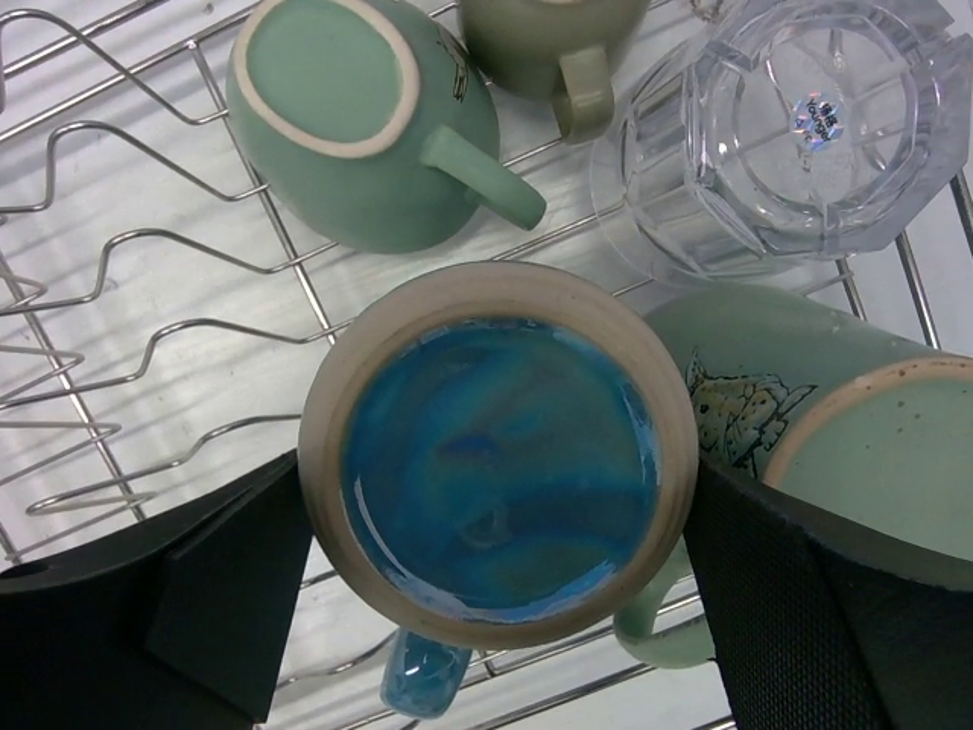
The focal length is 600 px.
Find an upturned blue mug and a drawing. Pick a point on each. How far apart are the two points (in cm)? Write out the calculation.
Upturned blue mug: at (502, 458), depth ≈ 12.2 cm
Drawing: at (738, 415), depth ≈ 14.7 cm
Gap in the image plane ≈ 5.9 cm
Depth gap = 14.7 - 12.2 = 2.5 cm
Total distance = √(gap in the image plane² + depth gap²) = √(5.9² + 2.5²) = 6.4 cm
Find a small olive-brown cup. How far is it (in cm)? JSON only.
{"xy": [548, 46], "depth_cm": 17.2}
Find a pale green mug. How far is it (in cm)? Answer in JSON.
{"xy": [367, 137], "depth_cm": 16.1}
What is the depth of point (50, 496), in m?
0.27
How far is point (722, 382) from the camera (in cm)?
16.2
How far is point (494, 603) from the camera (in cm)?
12.6
